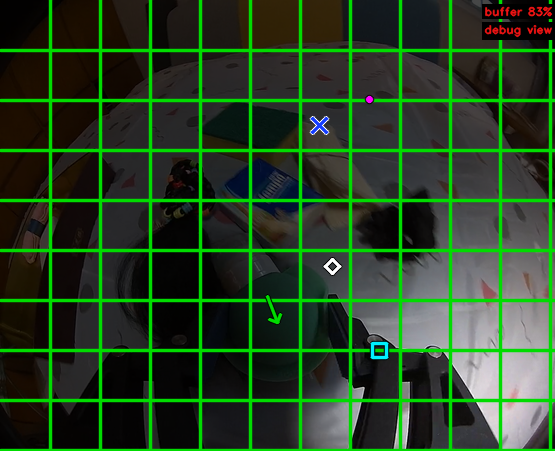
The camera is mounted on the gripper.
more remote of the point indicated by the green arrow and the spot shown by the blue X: the spot shown by the blue X
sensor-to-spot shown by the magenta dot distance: 252mm
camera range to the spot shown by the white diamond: 151mm
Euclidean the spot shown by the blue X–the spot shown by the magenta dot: 120mm
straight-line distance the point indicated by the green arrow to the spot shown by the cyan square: 52mm
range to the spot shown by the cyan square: 67mm
